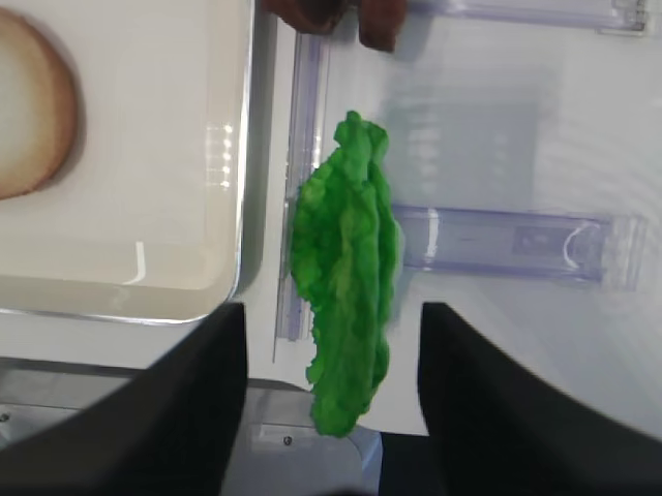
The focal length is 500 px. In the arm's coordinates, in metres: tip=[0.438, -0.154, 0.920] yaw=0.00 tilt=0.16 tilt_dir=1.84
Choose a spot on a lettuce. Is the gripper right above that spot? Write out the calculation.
Lettuce: at (347, 280)
Going straight down, the gripper lands at: (337, 275)
Offset right in the image ≈ 0.003 m
Offset up in the image ≈ -0.001 m
Image right, in the arm's axes = (cos(yaw), sin(yaw)) = (cos(0.00), sin(0.00)) = (1.000, 0.000)
Image up, in the arm's axes = (-sin(yaw), cos(yaw)) = (0.000, 1.000)
Move = offset right · image right + offset up · image up = 0.003 · (1.000, 0.000) + (-0.001) · (0.000, 1.000) = (0.003, -0.001) m
Goal = tip + move = (0.438, -0.154) + (0.003, -0.001) = (0.441, -0.155) m
Distance to move = √(0.003² + (-0.001)²) = 0.003 m
Lined up (within 0.02 m)? 0.003 < 0.02, so yes
